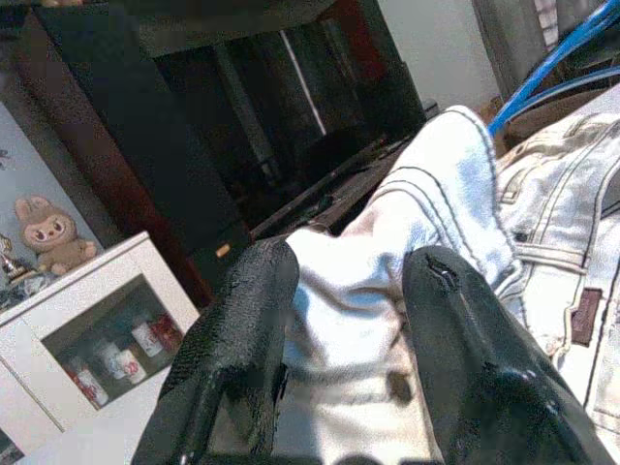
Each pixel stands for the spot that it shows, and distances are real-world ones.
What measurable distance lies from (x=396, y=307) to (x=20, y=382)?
3.061ft

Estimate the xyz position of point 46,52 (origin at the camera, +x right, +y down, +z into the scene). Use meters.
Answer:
(-0.653, -0.438, 0.962)

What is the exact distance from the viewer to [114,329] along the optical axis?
0.940 m

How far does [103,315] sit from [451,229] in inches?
38.21

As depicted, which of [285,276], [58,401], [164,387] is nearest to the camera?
[164,387]

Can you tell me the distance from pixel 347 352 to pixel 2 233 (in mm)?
1280

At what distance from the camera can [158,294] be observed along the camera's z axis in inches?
38.37

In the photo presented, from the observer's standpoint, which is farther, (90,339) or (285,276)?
(90,339)

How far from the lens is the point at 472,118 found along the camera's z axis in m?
0.124

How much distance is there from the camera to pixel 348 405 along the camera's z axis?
3.90 inches

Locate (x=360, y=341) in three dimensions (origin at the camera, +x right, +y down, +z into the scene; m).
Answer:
(0.012, 0.028, 0.102)

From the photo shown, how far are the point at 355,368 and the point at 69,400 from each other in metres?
0.940

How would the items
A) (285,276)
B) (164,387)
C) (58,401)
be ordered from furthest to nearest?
(58,401) > (285,276) > (164,387)

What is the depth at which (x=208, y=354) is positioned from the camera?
0.202 ft

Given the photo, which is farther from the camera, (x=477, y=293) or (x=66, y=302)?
(x=66, y=302)

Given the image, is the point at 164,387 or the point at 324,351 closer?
the point at 164,387

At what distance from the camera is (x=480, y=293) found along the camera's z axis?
73 millimetres

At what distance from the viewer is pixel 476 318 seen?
0.068 meters

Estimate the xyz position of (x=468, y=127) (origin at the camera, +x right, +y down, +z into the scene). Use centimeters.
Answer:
(4.8, -3.2, 12.2)

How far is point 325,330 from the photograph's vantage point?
10.2 cm

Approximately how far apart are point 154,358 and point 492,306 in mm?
1083

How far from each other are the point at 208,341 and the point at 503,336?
0.156 feet

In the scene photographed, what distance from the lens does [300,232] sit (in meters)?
0.112
